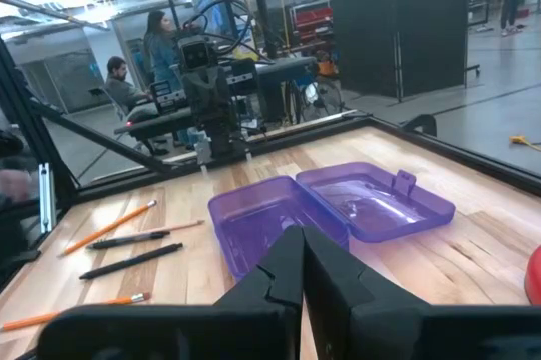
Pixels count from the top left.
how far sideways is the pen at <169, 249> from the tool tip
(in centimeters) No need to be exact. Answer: left by 15 cm
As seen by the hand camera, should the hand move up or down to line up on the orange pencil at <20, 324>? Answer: down
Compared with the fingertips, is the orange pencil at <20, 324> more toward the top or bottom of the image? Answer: bottom
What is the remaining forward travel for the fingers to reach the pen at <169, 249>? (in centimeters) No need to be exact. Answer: around 31 cm
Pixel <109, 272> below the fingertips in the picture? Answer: yes
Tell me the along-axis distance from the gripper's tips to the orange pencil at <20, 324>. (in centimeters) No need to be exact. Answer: around 20 cm
